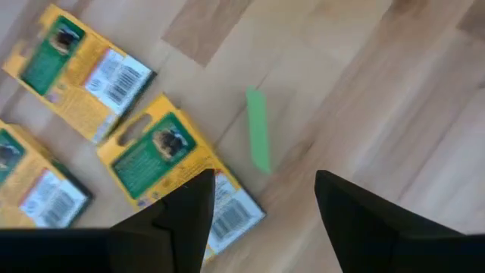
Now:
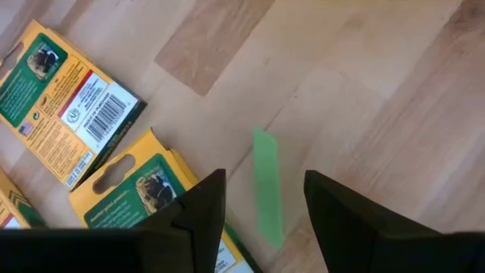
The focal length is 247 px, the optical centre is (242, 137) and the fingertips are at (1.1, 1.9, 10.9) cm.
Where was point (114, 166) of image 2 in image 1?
[134, 123]
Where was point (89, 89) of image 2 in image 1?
[108, 62]
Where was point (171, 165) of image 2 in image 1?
[181, 121]
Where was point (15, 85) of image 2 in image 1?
[40, 61]
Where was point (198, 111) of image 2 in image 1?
[201, 78]
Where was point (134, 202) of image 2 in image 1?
[152, 151]
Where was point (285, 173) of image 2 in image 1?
[271, 125]
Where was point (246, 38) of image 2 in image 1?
[237, 20]
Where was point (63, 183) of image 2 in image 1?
[89, 140]
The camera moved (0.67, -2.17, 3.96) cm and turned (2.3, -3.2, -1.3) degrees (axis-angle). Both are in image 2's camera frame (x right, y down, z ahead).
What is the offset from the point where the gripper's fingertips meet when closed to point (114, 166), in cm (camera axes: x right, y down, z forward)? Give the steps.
Same point in image 1: (134, 123)
Lens distortion: small
With the camera's turn undone = (134, 123) rotated by (-2.3, 3.2, 1.3) degrees = (150, 131)
Parallax in x = 150 − 114 = 36 px
Pixels from centre = 150 − 242 = -92 px
Depth = (focal length × move right − pixels from centre × move ahead) ÷ parallax = (247 × 0.67 − (-92) × 3.96) ÷ 36 = (165.49 − (-364.32)) ÷ 36 = 529.81 ÷ 36 = 14.7 cm
Right of the camera = (x − centre x) × depth ÷ focal length = (114 − 242) × 14.7 ÷ 247 = -7.6 cm
Down from the camera = (y − centre y) × depth ÷ focal length = (166 − 137) × 14.7 ÷ 247 = 1.7 cm
From the fingertips = (right, down, depth) − fingertips = (-7.6, 1.7, 14.7) − (1.1, 1.9, 10.9) = (-8.7, -0.2, 3.8) cm
Would the fingertips close on that exact spot? no
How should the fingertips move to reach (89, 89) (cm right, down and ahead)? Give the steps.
Same point in image 1: (108, 62)
Lens distortion: small
With the camera's turn undone = (108, 62) rotated by (-2.3, 3.2, 1.3) degrees = (128, 72)
Parallax in x = 128 − 89 = 39 px
Pixels from centre = 128 − 242 = -114 px
Depth = (focal length × move right − pixels from centre × move ahead) ÷ parallax = (247 × 0.67 − (-114) × 3.96) ÷ 39 = (165.49 − (-451.44)) ÷ 39 = 616.93 ÷ 39 = 15.8 cm
Right of the camera = (x − centre x) × depth ÷ focal length = (89 − 242) × 15.8 ÷ 247 = -9.8 cm
Down from the camera = (y − centre y) × depth ÷ focal length = (89 − 137) × 15.8 ÷ 247 = -3.1 cm
From the fingertips = (right, down, depth) − fingertips = (-9.8, -3.1, 15.8) − (1.1, 1.9, 10.9) = (-10.9, -5.0, 4.9) cm
Would the fingertips close on that exact spot? no
